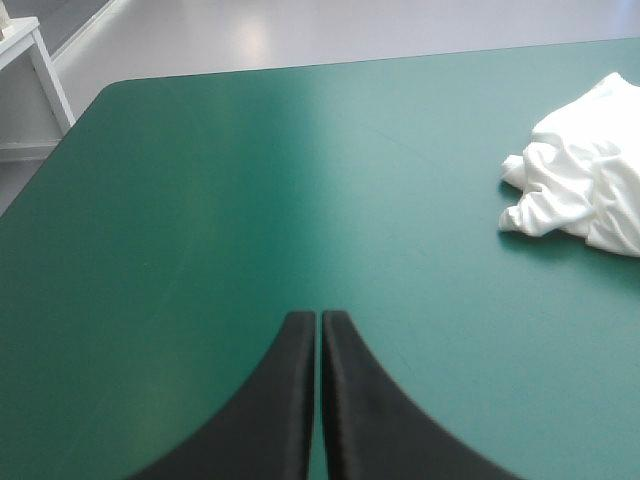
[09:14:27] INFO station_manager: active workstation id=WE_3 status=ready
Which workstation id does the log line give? WE_3
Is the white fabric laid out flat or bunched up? The white fabric is bunched up.
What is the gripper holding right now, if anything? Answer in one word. Nothing
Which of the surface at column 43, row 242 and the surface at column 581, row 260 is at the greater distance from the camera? the surface at column 43, row 242
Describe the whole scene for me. A mostly bare green tabletop fills the view, with a piece of white cloth near the right edge. A dark gripper reaches in from the bottom, and part of a white surface shows in the top left corner.
